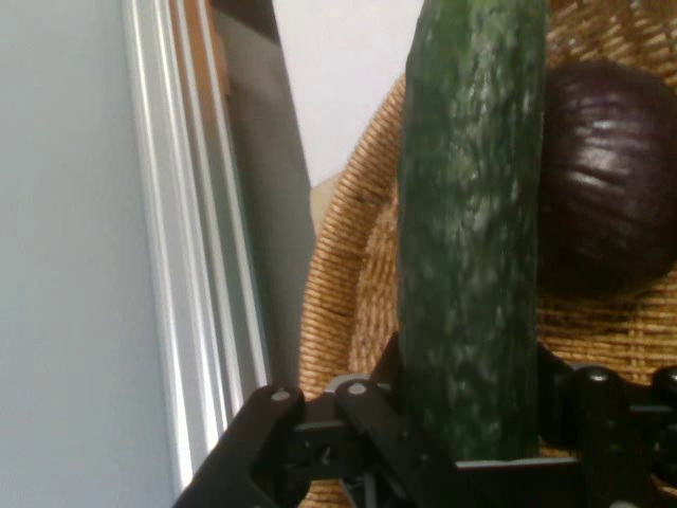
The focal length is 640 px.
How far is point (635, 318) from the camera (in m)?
0.244
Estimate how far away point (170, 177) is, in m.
0.450
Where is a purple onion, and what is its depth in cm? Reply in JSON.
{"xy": [608, 175], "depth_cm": 19.5}
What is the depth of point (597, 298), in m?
0.221
